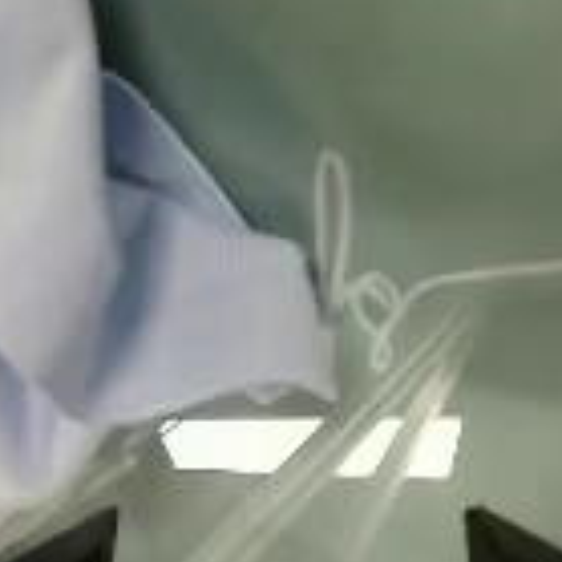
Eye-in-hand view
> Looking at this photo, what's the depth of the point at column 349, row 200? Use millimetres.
186 mm
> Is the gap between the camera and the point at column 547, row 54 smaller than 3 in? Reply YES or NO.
NO
